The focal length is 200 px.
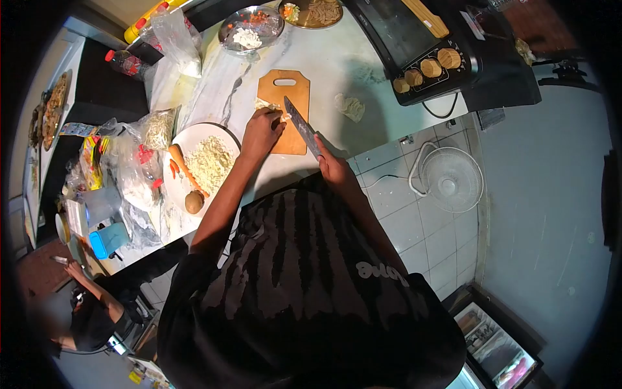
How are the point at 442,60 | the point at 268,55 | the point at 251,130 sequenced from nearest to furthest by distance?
the point at 442,60, the point at 251,130, the point at 268,55

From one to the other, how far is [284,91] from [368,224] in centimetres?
38.5

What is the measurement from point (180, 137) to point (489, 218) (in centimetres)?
249.4

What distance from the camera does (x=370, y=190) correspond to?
1.494 metres

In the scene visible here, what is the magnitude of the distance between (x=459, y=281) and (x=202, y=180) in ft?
9.088

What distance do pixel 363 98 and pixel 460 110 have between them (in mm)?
397

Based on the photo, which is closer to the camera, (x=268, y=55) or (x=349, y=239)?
(x=349, y=239)

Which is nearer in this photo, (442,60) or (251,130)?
(442,60)

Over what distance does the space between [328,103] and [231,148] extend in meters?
0.281

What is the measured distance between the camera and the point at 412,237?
1.632m

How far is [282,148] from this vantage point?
1.622ft

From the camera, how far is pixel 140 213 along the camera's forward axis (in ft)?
1.600

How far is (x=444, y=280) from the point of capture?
72.41 inches

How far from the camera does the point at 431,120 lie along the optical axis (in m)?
0.511

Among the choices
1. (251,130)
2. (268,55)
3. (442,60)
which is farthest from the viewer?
(268,55)

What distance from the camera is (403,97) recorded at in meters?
0.467

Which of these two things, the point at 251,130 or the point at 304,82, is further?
the point at 304,82

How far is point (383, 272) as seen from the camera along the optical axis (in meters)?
0.248

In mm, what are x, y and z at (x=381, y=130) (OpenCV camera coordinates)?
(188, -195, 511)

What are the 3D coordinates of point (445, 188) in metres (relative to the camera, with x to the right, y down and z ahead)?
(0.907, -0.085, 1.151)

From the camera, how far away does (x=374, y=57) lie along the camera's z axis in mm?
467

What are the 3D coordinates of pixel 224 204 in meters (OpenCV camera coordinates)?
(-0.184, 0.009, 0.382)

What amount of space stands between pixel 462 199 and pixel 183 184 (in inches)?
58.74
